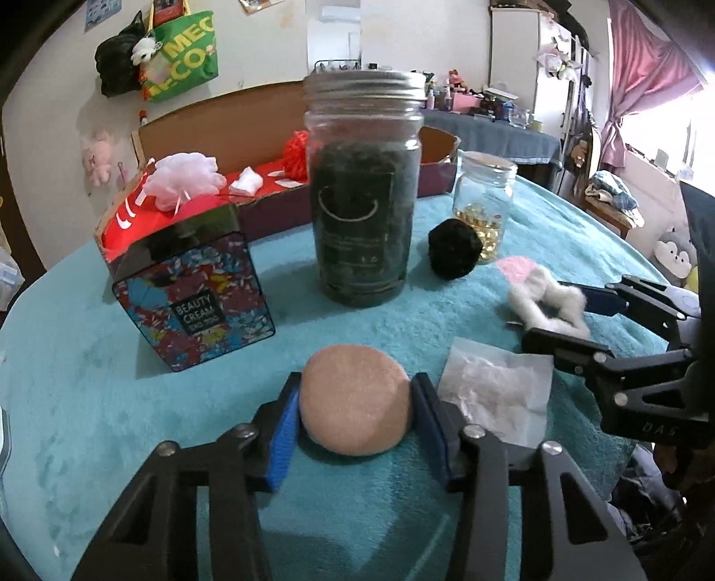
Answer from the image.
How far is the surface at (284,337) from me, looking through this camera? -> 14.6cm
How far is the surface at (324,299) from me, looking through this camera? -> 16.8cm
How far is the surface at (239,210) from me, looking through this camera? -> 18.4cm
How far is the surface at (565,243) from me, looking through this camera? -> 22.1cm
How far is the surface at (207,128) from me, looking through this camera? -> 30.1cm
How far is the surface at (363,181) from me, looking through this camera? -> 10.9cm
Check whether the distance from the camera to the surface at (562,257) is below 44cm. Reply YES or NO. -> YES
